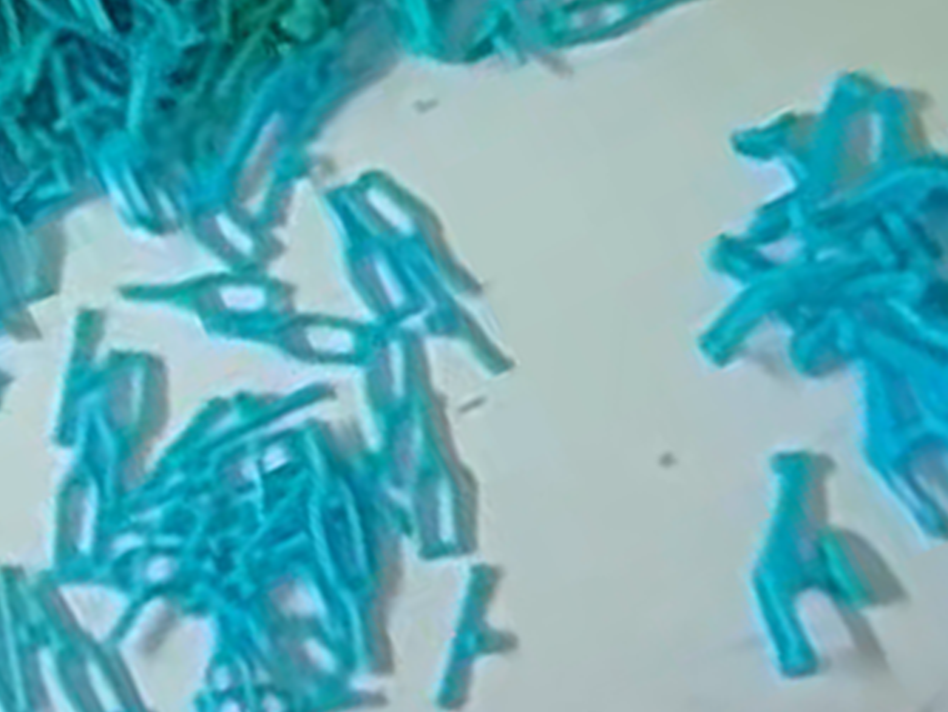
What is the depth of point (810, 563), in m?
0.520
